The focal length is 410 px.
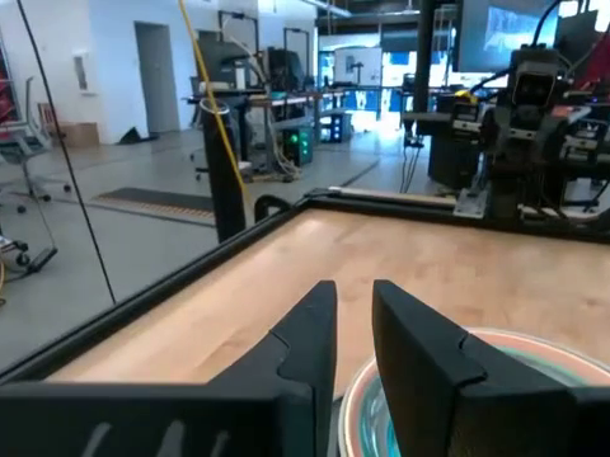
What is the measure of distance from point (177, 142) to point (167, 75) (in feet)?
3.221

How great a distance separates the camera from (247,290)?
0.510m

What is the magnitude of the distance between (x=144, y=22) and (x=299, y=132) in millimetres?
2839

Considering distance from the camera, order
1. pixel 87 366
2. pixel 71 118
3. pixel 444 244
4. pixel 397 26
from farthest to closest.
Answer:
pixel 71 118 → pixel 397 26 → pixel 444 244 → pixel 87 366

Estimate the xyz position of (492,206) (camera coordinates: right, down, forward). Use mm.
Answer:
(321, -38, 695)

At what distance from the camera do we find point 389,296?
9.3 cm

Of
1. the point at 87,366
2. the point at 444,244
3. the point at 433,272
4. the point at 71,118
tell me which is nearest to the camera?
the point at 87,366

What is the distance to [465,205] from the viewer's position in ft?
2.476

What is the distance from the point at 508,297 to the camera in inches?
18.82

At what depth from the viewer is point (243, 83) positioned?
13.947 ft

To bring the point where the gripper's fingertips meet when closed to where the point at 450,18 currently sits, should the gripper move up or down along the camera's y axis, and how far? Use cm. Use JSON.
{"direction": "up", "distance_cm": 63.7}

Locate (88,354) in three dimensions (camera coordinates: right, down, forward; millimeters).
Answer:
(-205, 120, 392)

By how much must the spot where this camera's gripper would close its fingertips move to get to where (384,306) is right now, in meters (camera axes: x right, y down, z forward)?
(0.004, -0.003, -0.019)

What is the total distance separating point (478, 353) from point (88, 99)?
22.002 feet

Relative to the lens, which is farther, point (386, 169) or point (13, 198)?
point (386, 169)

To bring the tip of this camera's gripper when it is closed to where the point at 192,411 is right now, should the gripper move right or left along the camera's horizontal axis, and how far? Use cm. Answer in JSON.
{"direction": "left", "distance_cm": 2.3}

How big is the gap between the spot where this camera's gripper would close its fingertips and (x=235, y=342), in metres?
0.323

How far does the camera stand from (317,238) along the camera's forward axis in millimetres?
672

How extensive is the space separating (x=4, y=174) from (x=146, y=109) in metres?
2.282

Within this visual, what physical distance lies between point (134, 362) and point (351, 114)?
5370 millimetres

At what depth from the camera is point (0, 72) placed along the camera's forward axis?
15.988 ft

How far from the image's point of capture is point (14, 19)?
15.689 ft

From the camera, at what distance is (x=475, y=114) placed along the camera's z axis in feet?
1.773

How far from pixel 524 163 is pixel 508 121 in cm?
17.1

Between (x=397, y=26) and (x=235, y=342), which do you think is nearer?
(x=235, y=342)

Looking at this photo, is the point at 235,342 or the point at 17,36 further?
the point at 17,36

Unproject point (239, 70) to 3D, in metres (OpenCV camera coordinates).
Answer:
(-0.666, -1.617, 4.233)
